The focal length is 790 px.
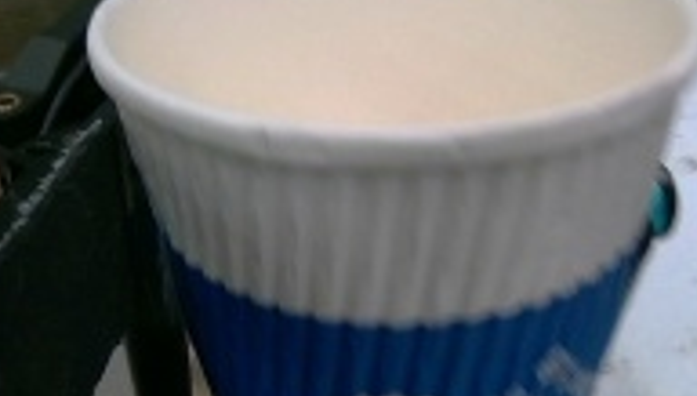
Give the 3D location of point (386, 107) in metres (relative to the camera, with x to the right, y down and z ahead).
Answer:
(0.007, -0.016, 0.137)

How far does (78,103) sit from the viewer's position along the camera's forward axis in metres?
0.149

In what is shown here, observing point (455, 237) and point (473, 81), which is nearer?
point (455, 237)

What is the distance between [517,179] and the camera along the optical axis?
82mm

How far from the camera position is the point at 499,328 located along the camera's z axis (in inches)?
3.68

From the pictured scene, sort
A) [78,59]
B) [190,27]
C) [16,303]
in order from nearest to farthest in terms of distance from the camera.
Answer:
[16,303]
[190,27]
[78,59]

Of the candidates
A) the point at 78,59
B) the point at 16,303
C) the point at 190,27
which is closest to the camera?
the point at 16,303

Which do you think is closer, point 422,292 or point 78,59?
point 422,292

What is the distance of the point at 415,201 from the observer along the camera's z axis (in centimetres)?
8.1

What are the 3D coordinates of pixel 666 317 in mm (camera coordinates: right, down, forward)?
(140, 53, 345)

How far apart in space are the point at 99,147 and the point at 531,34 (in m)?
0.070

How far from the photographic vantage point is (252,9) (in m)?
0.128

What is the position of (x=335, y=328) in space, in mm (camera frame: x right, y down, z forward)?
(-1, 15, 93)

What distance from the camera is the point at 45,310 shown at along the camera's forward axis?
8.3cm

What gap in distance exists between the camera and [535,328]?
0.314 feet

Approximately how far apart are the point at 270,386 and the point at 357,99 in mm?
54

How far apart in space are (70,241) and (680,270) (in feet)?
1.117

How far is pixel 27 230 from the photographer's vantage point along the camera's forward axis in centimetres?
8.0

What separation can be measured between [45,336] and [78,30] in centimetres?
9.0

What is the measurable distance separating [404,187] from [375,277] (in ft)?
0.042

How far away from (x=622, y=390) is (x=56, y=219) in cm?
27.8

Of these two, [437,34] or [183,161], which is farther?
[437,34]

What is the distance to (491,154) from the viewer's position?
0.079 meters
